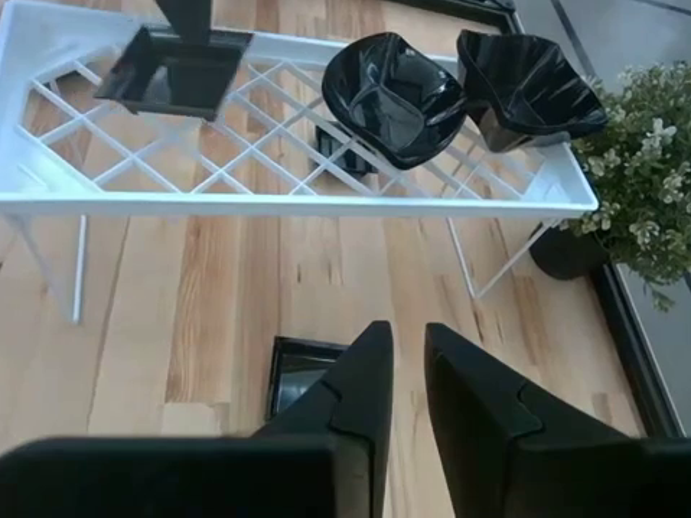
Looking at the image, is the long white lattice-patterned tray at (61, 129) situated on the gripper's left or right? Answer: Left.
Robot, how far up or down in your own frame do you need to shift to line up with the long white lattice-patterned tray at (61, 129)? No need to be exact. Answer: Up by 0.04 m.
Where along the depth axis is the long white lattice-patterned tray at (61, 129), counting from the camera? No need to be exact. Answer: Approximately 0.24 m.
